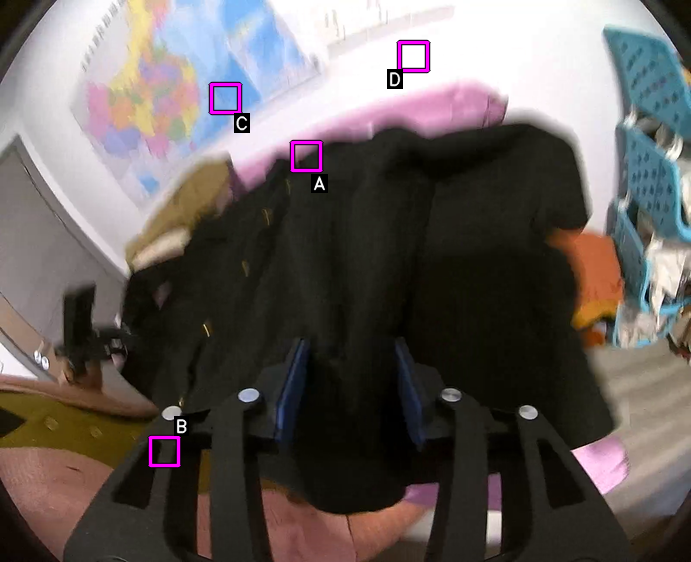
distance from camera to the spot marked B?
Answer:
Roughly 4.5 cm.
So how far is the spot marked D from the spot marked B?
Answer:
Roughly 54.8 cm.
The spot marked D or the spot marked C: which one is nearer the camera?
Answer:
The spot marked D.
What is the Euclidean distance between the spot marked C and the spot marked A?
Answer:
Roughly 29.8 cm.
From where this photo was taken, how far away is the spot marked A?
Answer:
Roughly 40.5 cm.
